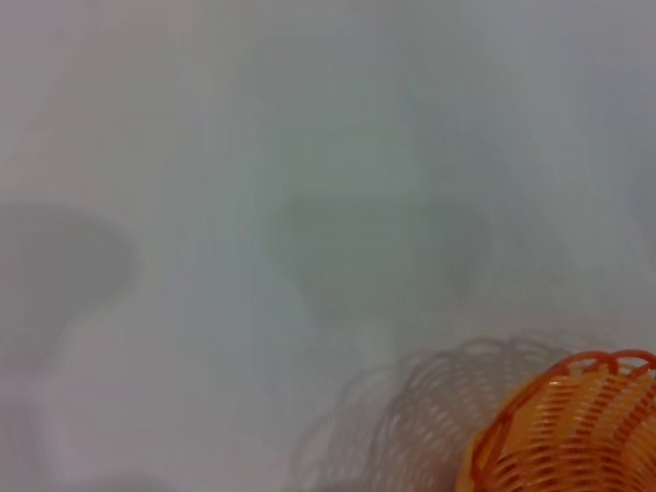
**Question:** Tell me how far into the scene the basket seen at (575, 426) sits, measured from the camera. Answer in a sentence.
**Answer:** The basket seen at (575, 426) sits 0.242 metres from the camera.

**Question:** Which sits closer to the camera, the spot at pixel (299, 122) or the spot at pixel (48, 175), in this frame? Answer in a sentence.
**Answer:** Of the spot at pixel (299, 122) and the spot at pixel (48, 175), the lower depth value goes to the spot at pixel (48, 175).

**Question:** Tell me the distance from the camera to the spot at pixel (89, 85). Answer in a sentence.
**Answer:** The spot at pixel (89, 85) is at a depth of 0.203 metres.

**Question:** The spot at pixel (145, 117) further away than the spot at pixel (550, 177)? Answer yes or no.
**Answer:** No

